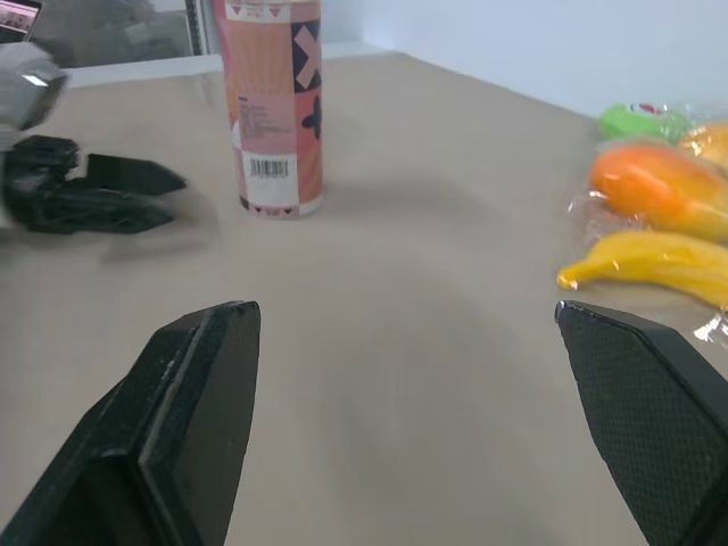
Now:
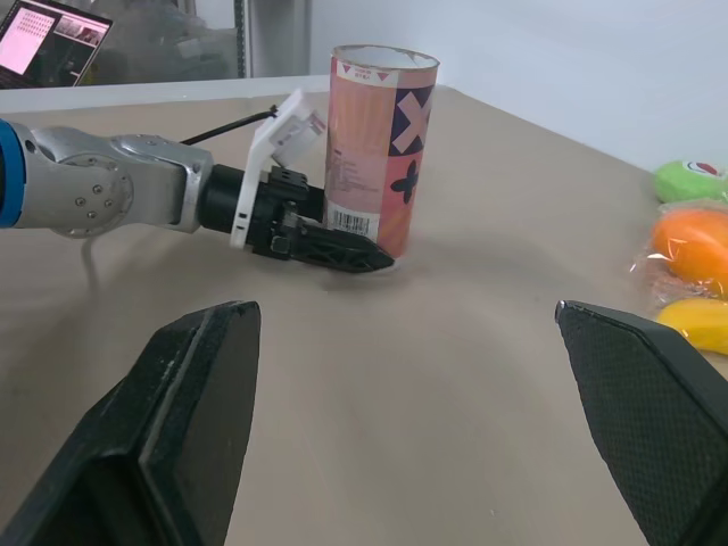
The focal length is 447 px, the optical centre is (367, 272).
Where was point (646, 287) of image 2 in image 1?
[583, 225]
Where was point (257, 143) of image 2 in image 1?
moved
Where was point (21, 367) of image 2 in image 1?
out of view
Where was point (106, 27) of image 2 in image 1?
[35, 11]
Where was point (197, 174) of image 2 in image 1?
moved
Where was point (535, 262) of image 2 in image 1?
[469, 208]
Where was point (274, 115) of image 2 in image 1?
moved
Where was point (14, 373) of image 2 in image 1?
out of view
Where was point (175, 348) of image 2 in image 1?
on the gripper
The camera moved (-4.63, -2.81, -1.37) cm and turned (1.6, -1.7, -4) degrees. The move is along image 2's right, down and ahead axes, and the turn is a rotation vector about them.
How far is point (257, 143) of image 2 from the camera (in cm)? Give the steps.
Same point in image 1: it moved, so can't triangulate
Depth by eye ≈ 29.9 cm
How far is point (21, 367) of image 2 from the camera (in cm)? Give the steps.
Same point in image 1: out of view, so can't triangulate
Depth by eye ≈ 25.2 cm
